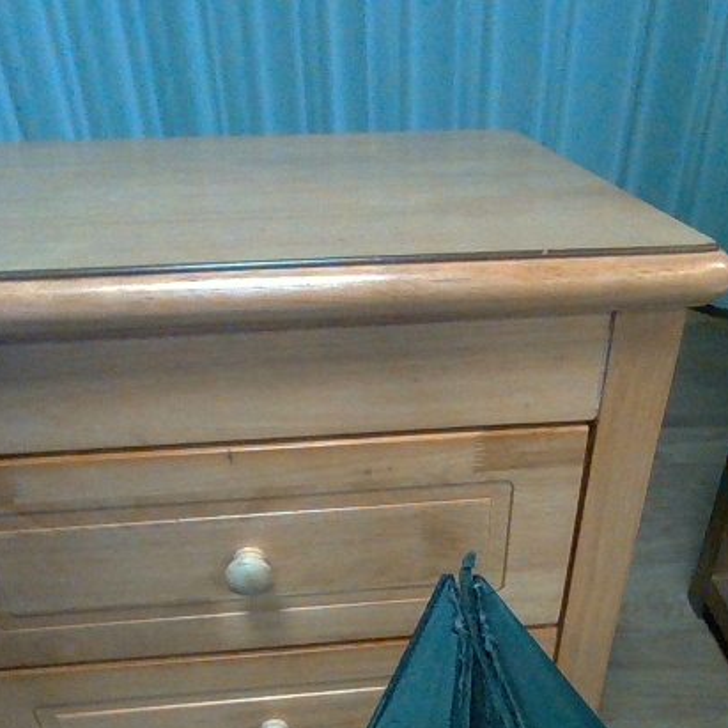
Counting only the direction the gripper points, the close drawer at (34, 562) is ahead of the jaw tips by 8.4 in.
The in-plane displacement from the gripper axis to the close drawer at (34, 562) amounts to 7.8 in to the left and 7.0 in down.
